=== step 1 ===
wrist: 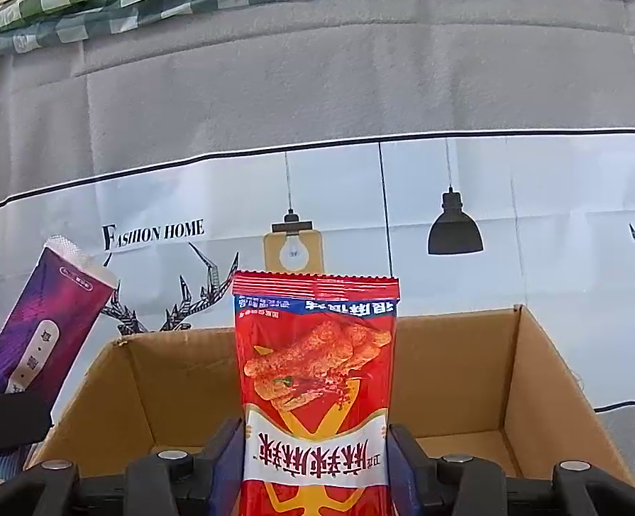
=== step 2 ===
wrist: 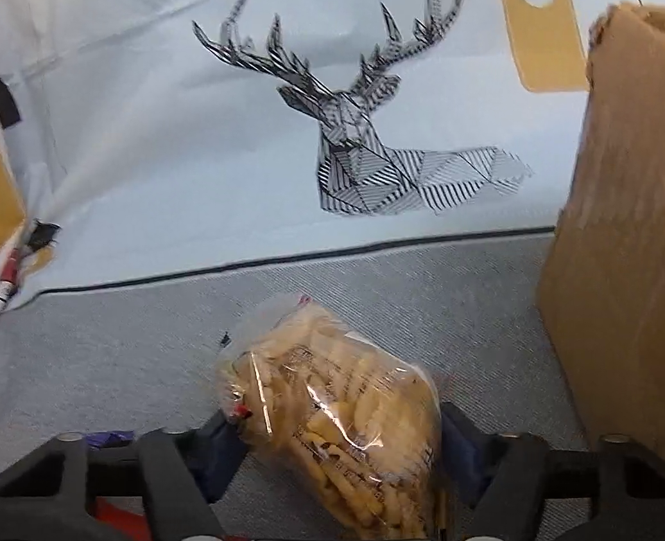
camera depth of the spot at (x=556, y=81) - 29.9 centimeters
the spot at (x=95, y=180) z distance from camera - 31.0 centimeters
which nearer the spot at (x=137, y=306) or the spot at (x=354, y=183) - the spot at (x=137, y=306)
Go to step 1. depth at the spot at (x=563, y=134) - 52.8 centimeters
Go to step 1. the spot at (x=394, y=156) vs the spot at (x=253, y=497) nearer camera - the spot at (x=253, y=497)
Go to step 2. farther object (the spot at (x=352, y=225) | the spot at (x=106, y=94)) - the spot at (x=106, y=94)
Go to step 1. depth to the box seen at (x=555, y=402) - 26.9 centimeters
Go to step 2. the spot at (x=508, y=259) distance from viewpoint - 21.4 centimeters
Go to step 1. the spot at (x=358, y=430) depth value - 12.7 centimeters
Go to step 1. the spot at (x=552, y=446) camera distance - 26.9 centimeters
